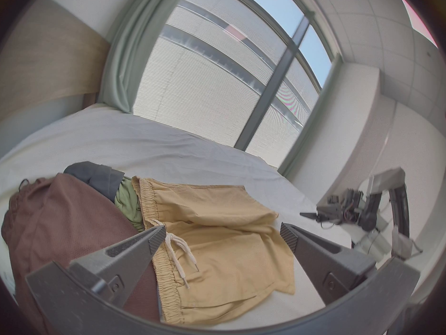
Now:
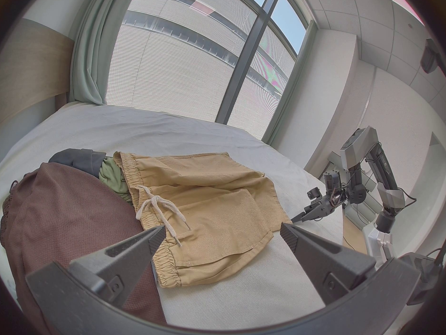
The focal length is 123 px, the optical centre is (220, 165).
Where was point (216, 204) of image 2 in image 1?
[227, 246]
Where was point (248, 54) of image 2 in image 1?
[275, 84]
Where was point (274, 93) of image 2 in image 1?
[296, 124]
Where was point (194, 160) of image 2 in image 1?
[210, 192]
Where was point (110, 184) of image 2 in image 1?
[125, 211]
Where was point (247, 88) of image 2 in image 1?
[270, 116]
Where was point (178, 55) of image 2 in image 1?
[208, 77]
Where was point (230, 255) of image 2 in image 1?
[234, 301]
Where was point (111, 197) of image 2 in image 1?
[124, 226]
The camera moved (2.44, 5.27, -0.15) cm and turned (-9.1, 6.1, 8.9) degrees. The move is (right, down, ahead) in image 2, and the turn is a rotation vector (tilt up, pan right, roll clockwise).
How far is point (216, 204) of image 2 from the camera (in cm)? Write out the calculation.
Same point in image 1: (227, 246)
Lens distortion: too large to triangulate
Depth: about 29.8 cm
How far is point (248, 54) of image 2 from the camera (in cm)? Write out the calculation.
Same point in image 1: (275, 84)
Lens distortion: too large to triangulate
Depth: about 113.2 cm
